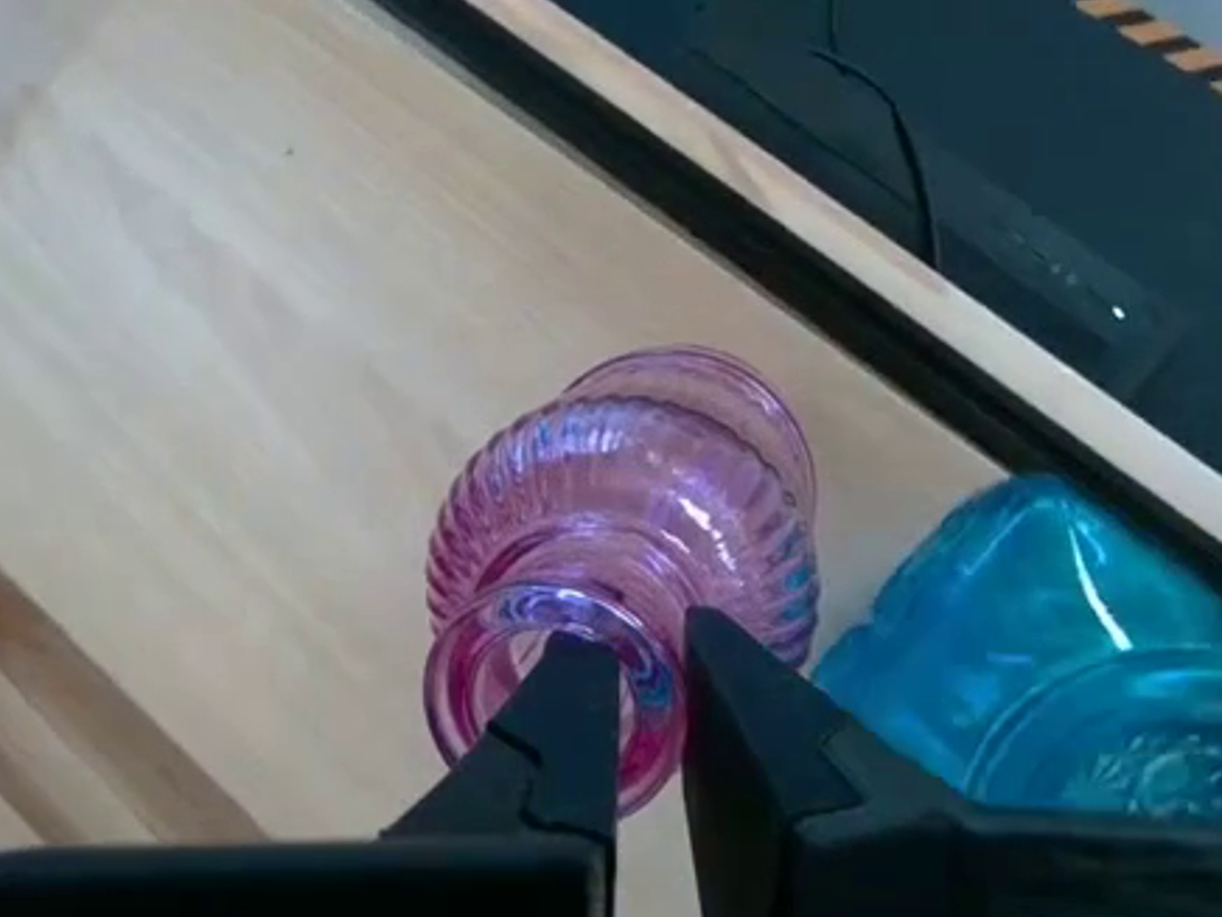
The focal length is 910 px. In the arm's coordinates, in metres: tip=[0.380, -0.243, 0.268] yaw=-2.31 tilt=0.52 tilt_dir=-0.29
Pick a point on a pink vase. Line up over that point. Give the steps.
Pink vase: pixel (620, 565)
Spot straight below the gripper: (717, 623)
Gap right in the picture ≈ -0.003 m
Gap up in the picture ≈ 0.011 m
Picture right, in the arm's axes = (cos(yaw), sin(yaw)) = (cos(-2.31), sin(-2.31)) = (-0.674, -0.739)
Picture up, in the arm's axes = (-sin(yaw), cos(yaw)) = (0.739, -0.674)
Move = gap right × picture right + gap up × picture up = -0.003 × (-0.674, -0.739) + 0.011 × (0.739, -0.674) = (0.010, -0.005) m
Goal = tip + move = (0.380, -0.243) + (0.010, -0.005) = (0.390, -0.248) m
Distance to move = √(0.010² + (-0.005)²) = 0.011 m
Lined up before moving (within 0.02 m)? 0.011 < 0.02, so yes
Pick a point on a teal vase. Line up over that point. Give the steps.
Teal vase: pixel (1086, 651)
Spot straight below the gripper: (717, 623)
Gap right in the picture ≈ 0.055 m
Gap up in the picture ≈ 0.000 m
Picture right, in the arm's axes = (cos(yaw), sin(yaw)) = (cos(-2.31), sin(-2.31)) = (-0.674, -0.739)
Picture up, in the arm's axes = (-sin(yaw), cos(yaw)) = (0.739, -0.674)
Move = gap right × picture right + gap up × picture up = 0.055 × (-0.674, -0.739) + 0.000 × (0.739, -0.674) = (-0.037, -0.041) m
Goal = tip + move = (0.380, -0.243) + (-0.037, -0.041) = (0.343, -0.284) m
Distance to move = √((-0.037)² + (-0.041)²) = 0.055 m
Lined up before moving (within 0.02 m)? 0.055 ≥ 0.02, so no
